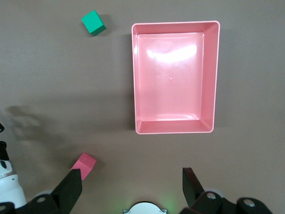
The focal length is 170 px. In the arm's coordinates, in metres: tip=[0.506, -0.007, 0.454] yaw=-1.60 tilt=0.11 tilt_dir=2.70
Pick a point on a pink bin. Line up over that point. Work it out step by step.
Pink bin: pixel (176, 129)
Going straight down, the gripper lands at: (144, 96)
Error right in the image ≈ 0.101 m
Error up in the image ≈ -0.095 m
Image right, in the arm's axes = (cos(yaw), sin(yaw)) = (cos(-1.60), sin(-1.60)) = (-0.029, -1.000)
Image up, in the arm's axes = (-sin(yaw), cos(yaw)) = (1.000, -0.029)
Move = error right · image right + error up · image up = 0.101 · (-0.029, -1.000) + (-0.095) · (1.000, -0.029) = (-0.098, -0.098) m
Goal = tip + move = (0.506, -0.007) + (-0.098, -0.098) = (0.408, -0.105) m
Distance to move = √((-0.098)² + (-0.098)²) = 0.139 m
Lined up before moving (within 0.02 m)? 0.139 ≥ 0.02, so no
